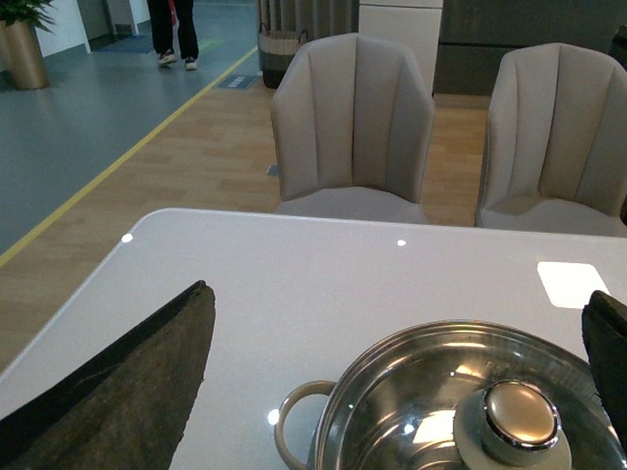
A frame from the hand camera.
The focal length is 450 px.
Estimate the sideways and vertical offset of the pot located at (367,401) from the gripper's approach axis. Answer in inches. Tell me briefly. It's 0.1 in to the right and 9.5 in down.
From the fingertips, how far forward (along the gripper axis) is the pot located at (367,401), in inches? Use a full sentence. Along the gripper's pointing direction, the pot located at (367,401) lies ahead of the fingertips by 6.0 in.
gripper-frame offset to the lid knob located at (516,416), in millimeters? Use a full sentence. Move the gripper 88 mm to the right, 174 mm down and 91 mm forward.
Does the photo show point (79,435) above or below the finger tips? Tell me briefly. In the photo, point (79,435) is below the finger tips.
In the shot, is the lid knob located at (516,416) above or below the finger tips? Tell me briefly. The lid knob located at (516,416) appears below the finger tips in the shot.
